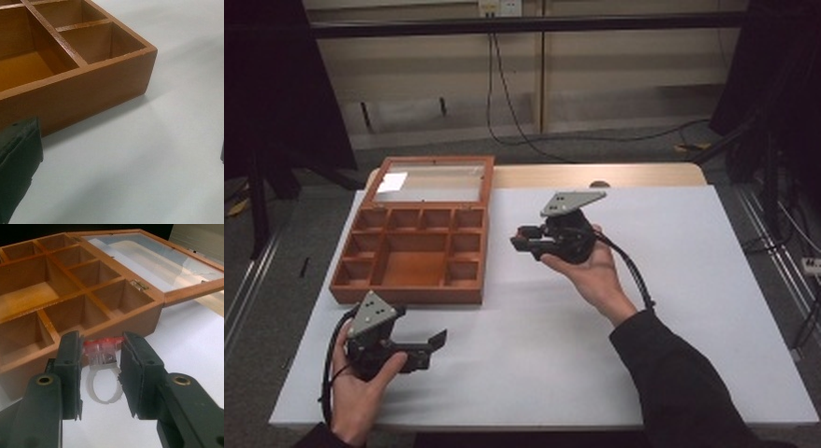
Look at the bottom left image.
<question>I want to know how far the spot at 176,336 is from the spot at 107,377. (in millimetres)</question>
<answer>The distance is about 111 mm.</answer>
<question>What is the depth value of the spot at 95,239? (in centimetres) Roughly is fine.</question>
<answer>About 40 cm from the camera.</answer>
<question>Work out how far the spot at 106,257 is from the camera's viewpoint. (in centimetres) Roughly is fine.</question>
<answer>32 cm, roughly.</answer>
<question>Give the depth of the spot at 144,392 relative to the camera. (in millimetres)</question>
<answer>That's 76 mm.</answer>
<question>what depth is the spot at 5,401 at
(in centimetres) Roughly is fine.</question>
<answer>The depth is 19 cm.</answer>
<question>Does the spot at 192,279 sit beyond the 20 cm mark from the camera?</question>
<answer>yes</answer>
